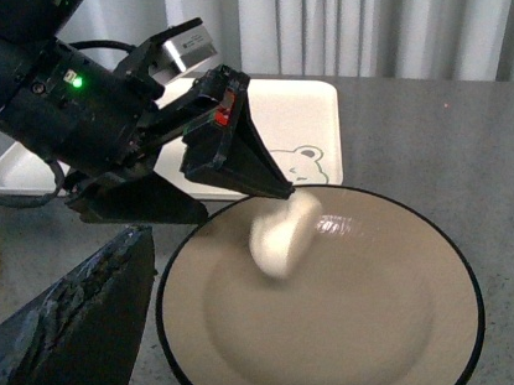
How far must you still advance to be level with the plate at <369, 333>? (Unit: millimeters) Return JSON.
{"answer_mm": 150}
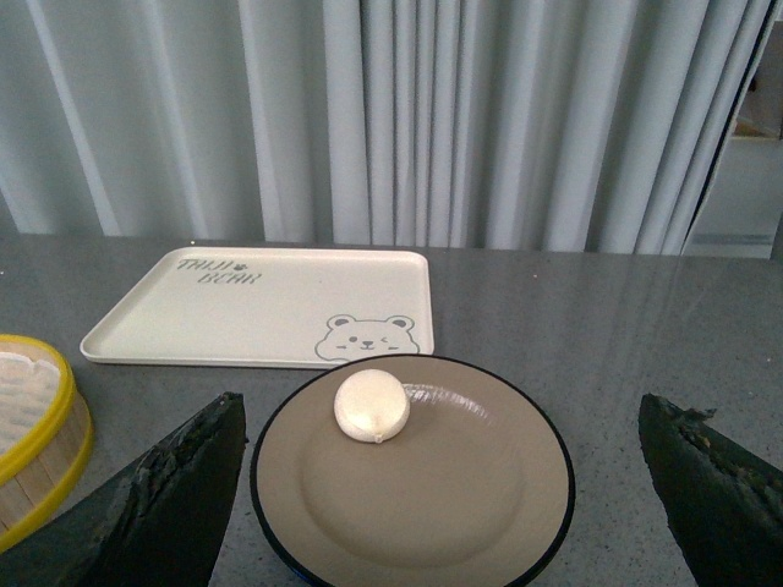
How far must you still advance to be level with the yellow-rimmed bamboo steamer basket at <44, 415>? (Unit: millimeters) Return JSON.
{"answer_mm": 184}
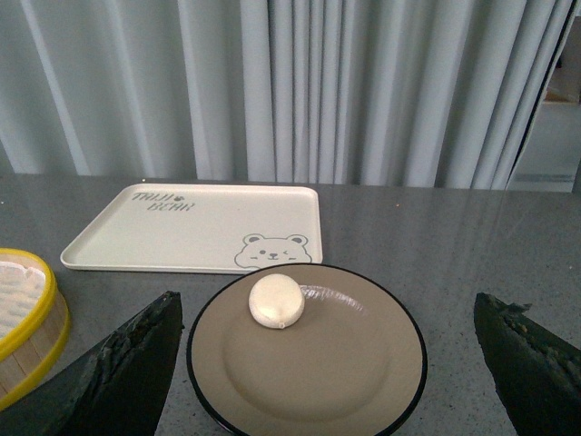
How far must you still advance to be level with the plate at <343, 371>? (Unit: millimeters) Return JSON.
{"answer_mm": 152}
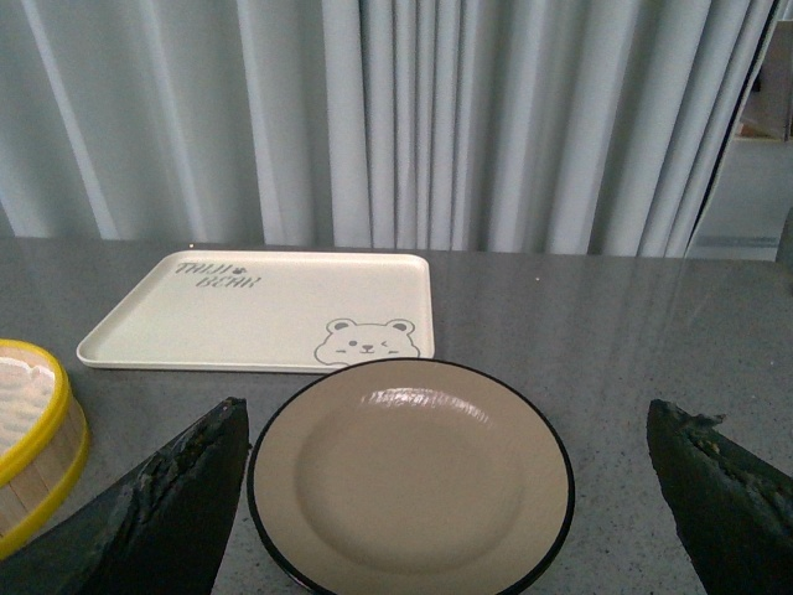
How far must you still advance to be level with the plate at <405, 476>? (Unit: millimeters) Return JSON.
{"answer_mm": 179}
